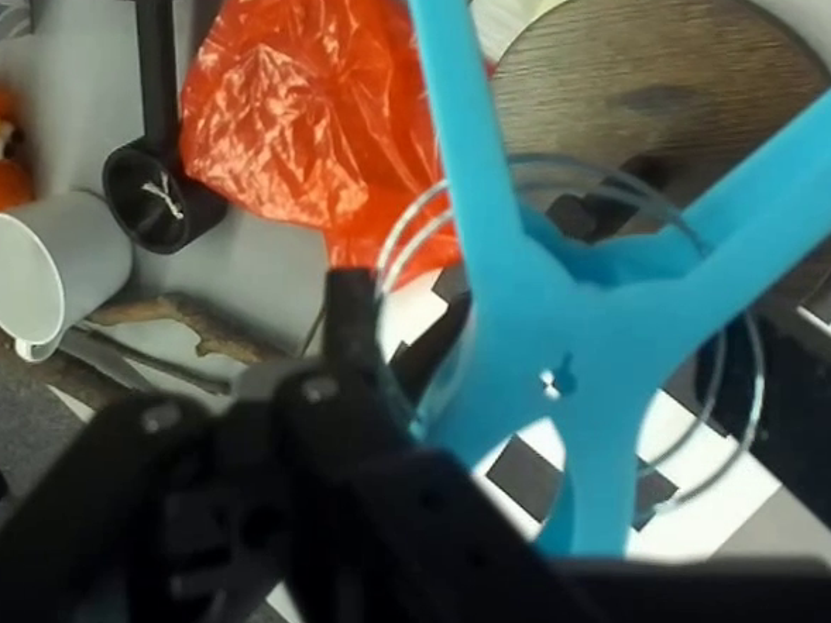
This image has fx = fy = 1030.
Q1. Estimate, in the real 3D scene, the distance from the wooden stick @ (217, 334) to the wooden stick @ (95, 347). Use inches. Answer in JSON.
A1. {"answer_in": 5.5}

